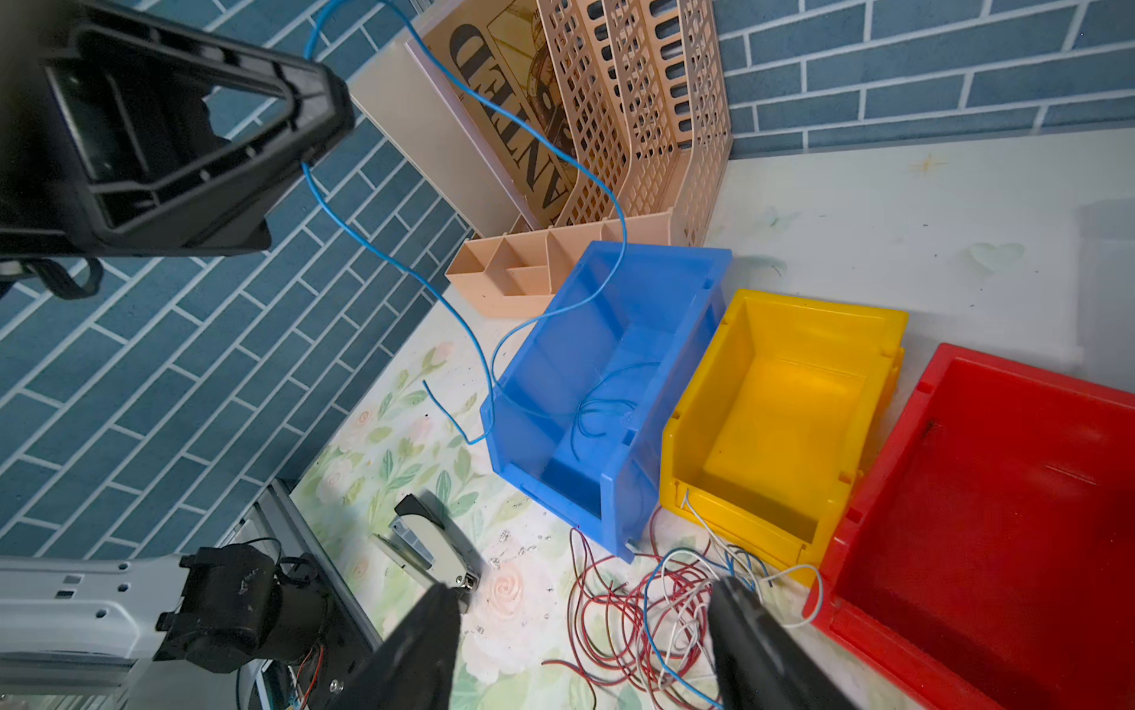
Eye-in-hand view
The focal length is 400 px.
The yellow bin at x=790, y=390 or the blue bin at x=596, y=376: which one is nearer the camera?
the yellow bin

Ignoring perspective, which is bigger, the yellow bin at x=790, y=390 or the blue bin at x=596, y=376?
the blue bin

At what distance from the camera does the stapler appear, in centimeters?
approx. 40.8 cm

